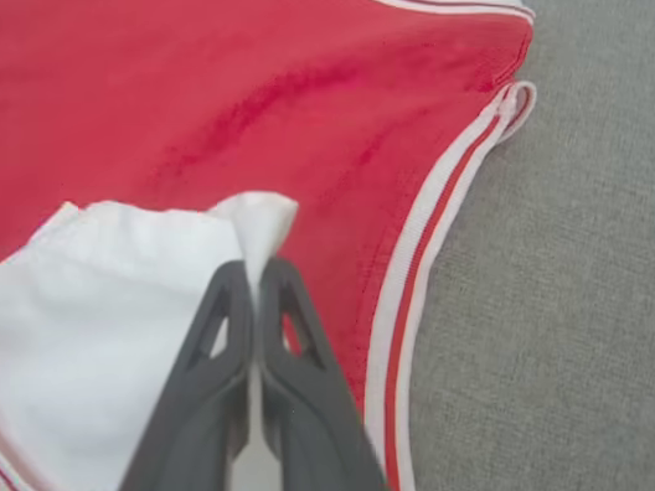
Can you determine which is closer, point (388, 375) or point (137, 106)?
point (388, 375)

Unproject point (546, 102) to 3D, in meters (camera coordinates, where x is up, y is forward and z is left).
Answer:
(0.058, 0.252, -0.088)

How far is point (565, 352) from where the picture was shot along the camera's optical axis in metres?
0.202

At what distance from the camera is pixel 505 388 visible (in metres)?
0.195

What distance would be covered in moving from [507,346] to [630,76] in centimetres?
13.8

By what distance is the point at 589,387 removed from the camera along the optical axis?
0.647 feet

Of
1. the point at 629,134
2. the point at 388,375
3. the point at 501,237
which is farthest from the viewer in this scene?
the point at 629,134

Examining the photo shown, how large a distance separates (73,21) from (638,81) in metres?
0.240

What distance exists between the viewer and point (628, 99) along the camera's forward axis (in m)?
0.256

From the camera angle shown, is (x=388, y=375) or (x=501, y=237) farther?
(x=501, y=237)

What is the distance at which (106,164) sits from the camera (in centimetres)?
22.2

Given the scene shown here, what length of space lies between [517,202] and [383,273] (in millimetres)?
63

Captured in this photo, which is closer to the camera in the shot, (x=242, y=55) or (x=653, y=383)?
(x=653, y=383)

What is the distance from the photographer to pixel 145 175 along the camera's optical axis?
0.712 ft

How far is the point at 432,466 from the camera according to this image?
18.4 centimetres

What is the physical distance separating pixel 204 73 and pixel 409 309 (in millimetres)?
126

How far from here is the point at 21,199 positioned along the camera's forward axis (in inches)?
8.40

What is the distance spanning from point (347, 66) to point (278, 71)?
27 mm

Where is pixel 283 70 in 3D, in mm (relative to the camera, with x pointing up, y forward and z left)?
(68, 237, 17)

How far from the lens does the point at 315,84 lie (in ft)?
0.785

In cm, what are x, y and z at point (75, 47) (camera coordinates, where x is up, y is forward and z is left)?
(8.4, 25.0, 10.6)

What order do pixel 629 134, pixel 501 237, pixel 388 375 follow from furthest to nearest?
pixel 629 134, pixel 501 237, pixel 388 375
